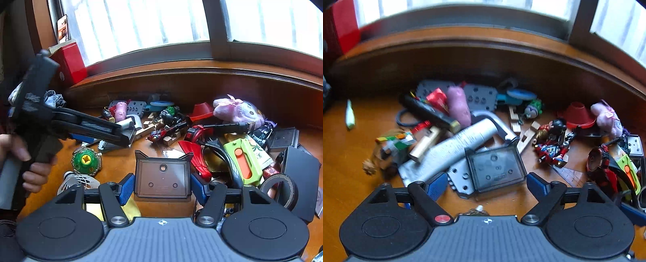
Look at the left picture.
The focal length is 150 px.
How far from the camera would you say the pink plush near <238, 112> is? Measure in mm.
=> About 226 millimetres.
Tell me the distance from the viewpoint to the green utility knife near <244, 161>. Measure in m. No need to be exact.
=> I'd estimate 0.17 metres.
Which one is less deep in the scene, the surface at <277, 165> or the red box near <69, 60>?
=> It's the surface at <277, 165>.
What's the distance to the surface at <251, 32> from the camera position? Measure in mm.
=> Maybe 321 millimetres.
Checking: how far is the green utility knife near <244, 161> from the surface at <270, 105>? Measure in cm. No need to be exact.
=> About 16 centimetres, straight-line.
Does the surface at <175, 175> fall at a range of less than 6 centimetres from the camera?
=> no
